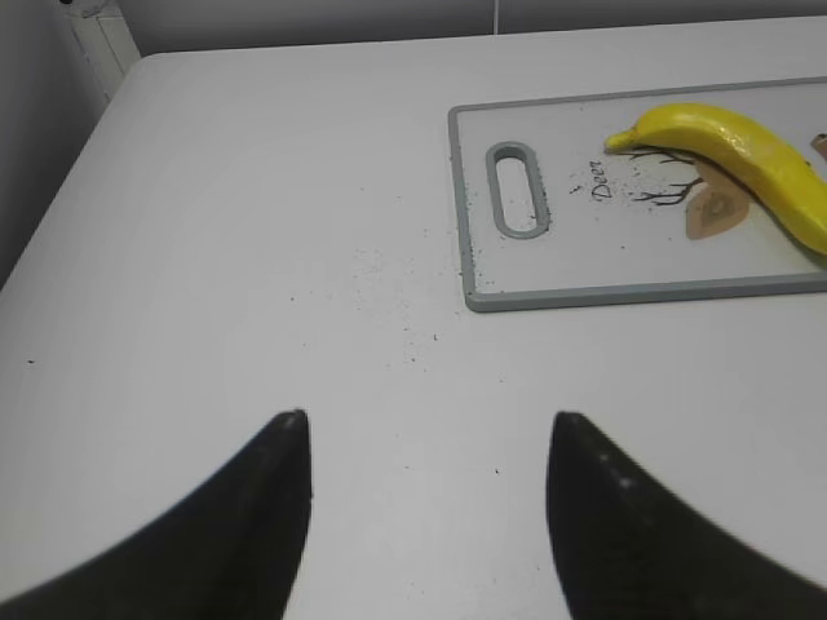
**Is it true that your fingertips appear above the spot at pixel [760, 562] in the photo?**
yes

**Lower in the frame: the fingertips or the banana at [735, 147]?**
the fingertips

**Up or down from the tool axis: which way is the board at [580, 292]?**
down

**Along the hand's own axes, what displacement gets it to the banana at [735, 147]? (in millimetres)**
227 right, 7 up and 372 forward

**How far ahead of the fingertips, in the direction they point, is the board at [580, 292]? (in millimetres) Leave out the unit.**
291

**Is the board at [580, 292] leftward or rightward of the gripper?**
right

